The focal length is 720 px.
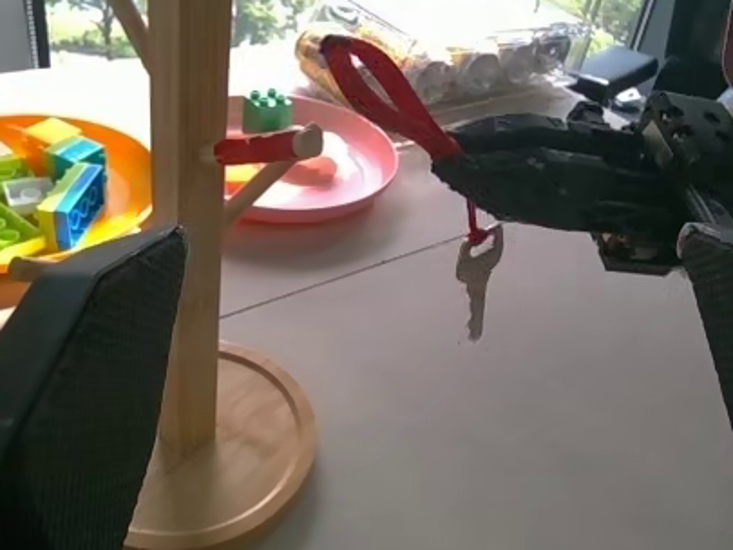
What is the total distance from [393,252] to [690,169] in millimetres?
297

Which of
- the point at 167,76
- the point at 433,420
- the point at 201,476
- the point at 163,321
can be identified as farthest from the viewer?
the point at 433,420

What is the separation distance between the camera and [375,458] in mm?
369

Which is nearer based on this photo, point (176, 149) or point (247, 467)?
point (176, 149)

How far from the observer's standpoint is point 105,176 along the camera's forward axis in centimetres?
50.1

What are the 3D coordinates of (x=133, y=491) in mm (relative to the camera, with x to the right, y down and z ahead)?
(-27, 25, 84)

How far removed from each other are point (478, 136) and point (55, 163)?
14.27 inches

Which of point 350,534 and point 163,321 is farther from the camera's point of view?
point 350,534

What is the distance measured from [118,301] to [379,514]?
0.947 ft

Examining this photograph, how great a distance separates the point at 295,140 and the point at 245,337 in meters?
0.224

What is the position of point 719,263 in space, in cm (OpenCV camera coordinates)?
(4.6, -0.2, 9.3)

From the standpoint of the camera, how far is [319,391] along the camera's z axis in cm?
40.1

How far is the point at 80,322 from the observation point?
0.226ft

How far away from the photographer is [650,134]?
0.827 feet

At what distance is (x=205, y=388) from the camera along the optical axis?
339 millimetres

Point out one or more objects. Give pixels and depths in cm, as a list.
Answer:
- red keychain [375, 104]: 20.6 cm

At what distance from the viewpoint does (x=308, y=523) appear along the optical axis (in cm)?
33.4

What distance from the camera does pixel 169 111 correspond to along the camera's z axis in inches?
9.27
